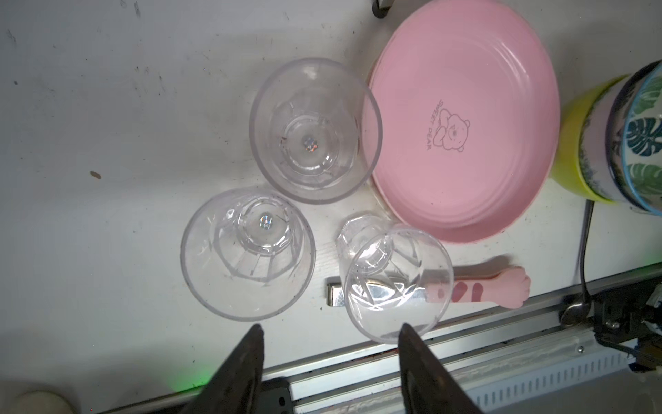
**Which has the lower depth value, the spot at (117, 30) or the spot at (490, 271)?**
The spot at (117, 30).

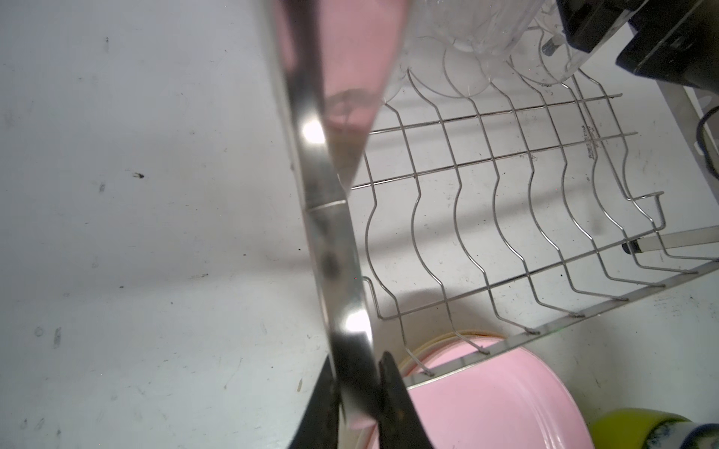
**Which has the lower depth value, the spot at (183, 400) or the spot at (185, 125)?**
The spot at (183, 400).

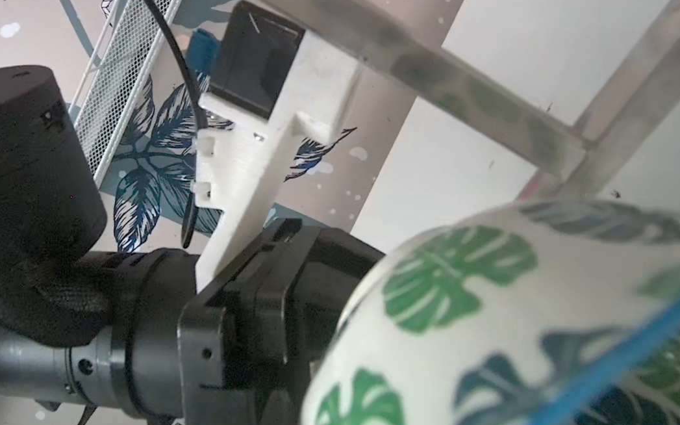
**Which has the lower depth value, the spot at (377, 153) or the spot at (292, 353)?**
The spot at (292, 353).

